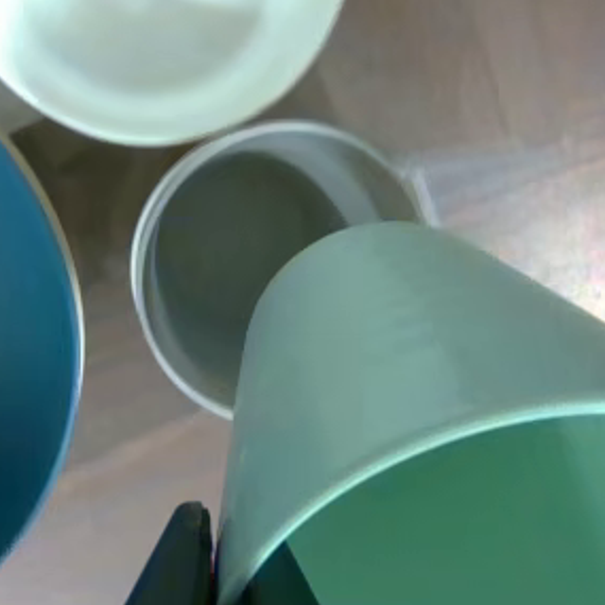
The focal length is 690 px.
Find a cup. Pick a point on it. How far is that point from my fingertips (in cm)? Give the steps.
Where the fingertips would meet: at (223, 538), depth ~ 9.5 cm
Cup: at (281, 183), depth ~ 27.9 cm
Ahead = object depth - fingertip depth = 27.9 - 9.5 = 18.4 cm
Right of the fingertips ~ 2.2 cm
Down from the fingertips ~ -7.8 cm
Straight-line distance = sqrt(ahead**2 + right**2 + down**2) = sqrt(18.4**2 + 2.2**2 + (-7.8)**2) = 20.1 cm
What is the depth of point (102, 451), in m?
0.296
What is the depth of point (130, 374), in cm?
29.1
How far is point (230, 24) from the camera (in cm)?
24.4
